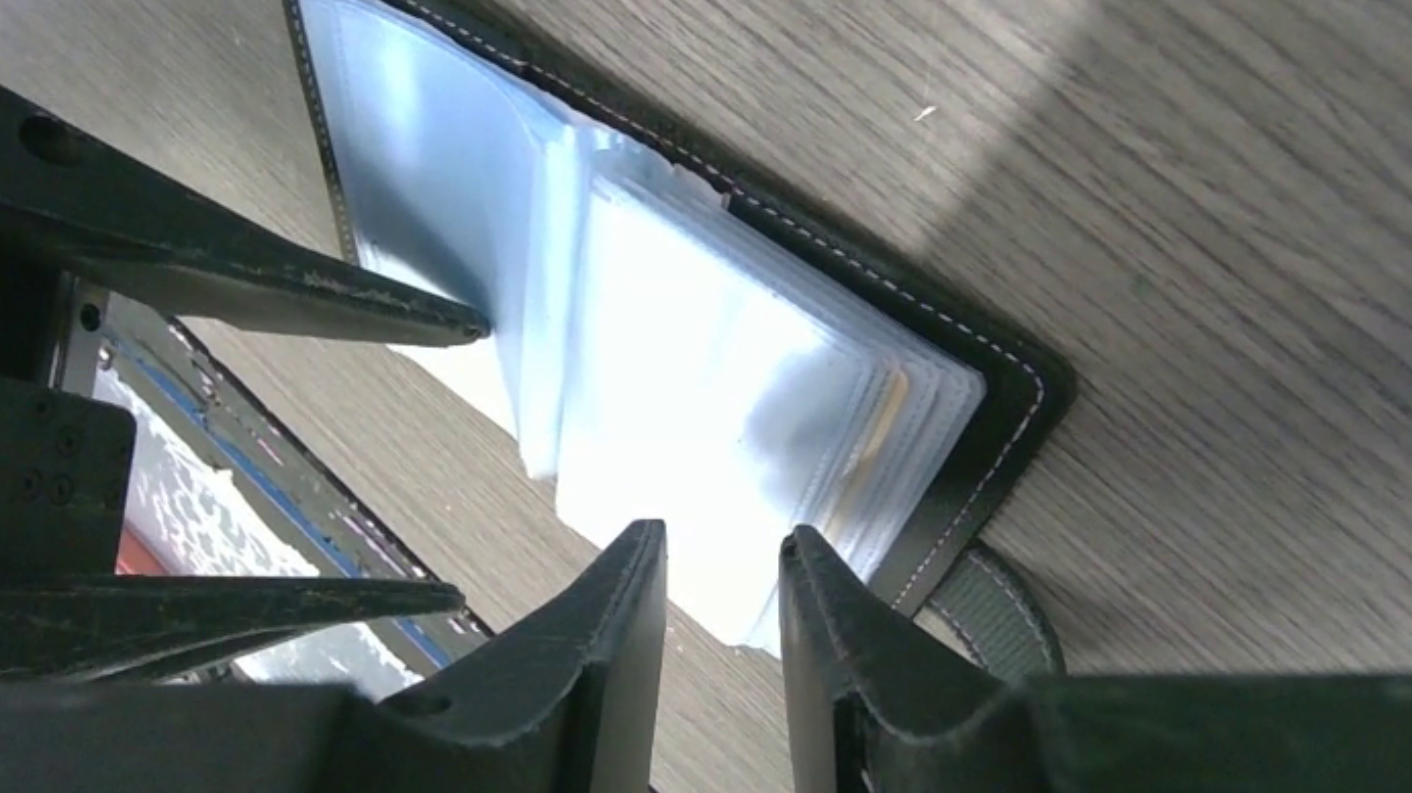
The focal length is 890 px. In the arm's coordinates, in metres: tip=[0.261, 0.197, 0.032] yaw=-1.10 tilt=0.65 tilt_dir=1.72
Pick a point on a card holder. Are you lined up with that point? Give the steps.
Card holder: at (1024, 372)
Going straight down, the gripper lands at: (758, 499)
Offset right in the picture ≈ 0.038 m
Offset up in the picture ≈ 0.039 m
Picture right, in the arm's axes = (cos(yaw), sin(yaw)) = (cos(-1.10), sin(-1.10)) = (0.454, -0.891)
Picture up, in the arm's axes = (-sin(yaw), cos(yaw)) = (0.891, 0.454)
Move = offset right · picture right + offset up · picture up = 0.038 · (0.454, -0.891) + 0.039 · (0.891, 0.454) = (0.052, -0.016) m
New position = tip + move = (0.261, 0.197) + (0.052, -0.016) = (0.313, 0.181) m
Distance to move = √(0.052² + (-0.016)²) = 0.054 m
Lined up (within 0.02 m)? 0.054 ≥ 0.02, so no
